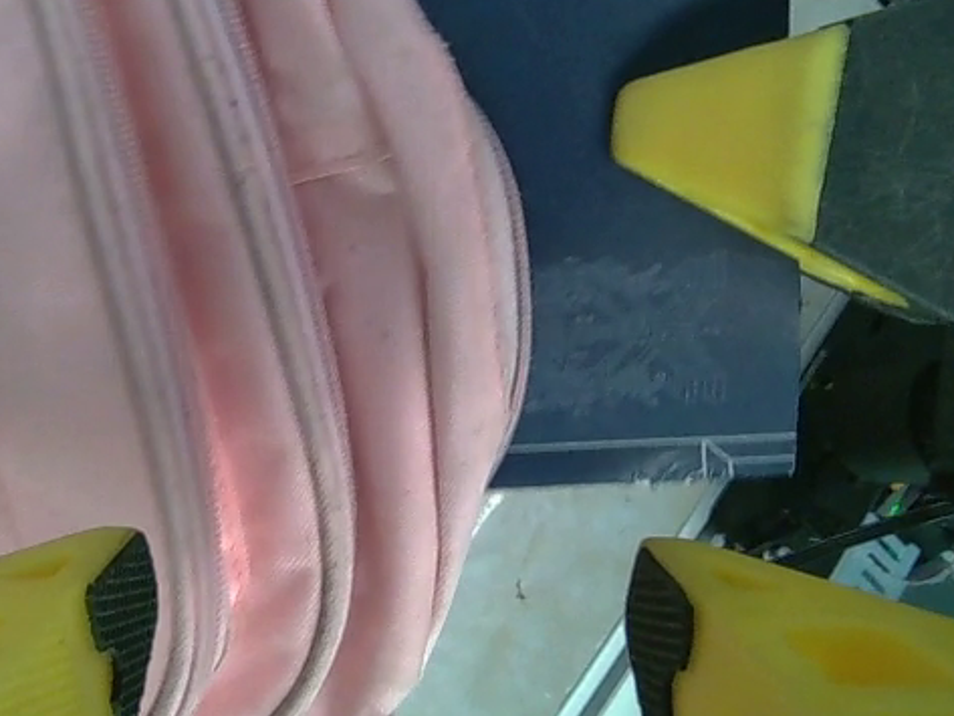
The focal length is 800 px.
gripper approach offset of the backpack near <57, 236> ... 5.8 cm
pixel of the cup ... No cup in this image
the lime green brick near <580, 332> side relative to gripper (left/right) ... Lime green brick not found
